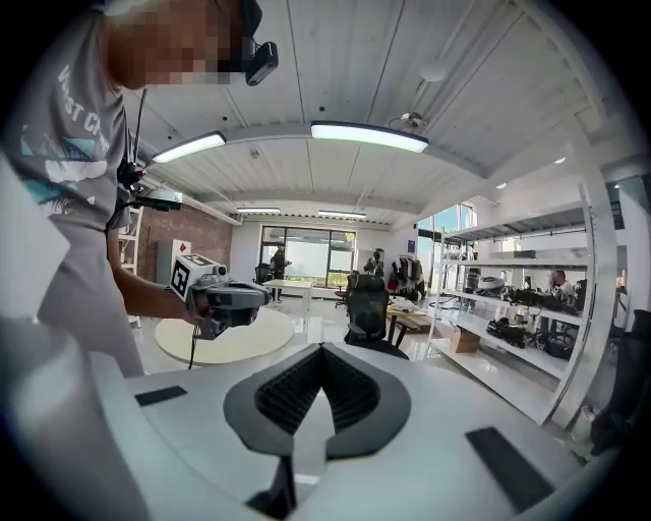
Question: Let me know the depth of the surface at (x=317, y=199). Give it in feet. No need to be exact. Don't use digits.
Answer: twelve feet

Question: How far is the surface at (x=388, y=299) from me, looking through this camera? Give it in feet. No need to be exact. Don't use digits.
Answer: five feet

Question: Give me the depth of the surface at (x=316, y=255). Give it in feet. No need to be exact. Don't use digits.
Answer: eighteen feet

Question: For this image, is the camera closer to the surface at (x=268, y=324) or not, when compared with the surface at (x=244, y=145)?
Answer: yep

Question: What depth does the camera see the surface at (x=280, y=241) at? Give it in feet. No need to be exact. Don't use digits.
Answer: eighteen feet

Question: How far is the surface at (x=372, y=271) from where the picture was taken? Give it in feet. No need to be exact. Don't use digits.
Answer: fifteen feet

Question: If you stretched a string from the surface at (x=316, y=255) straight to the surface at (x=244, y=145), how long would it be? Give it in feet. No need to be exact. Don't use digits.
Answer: thirteen feet

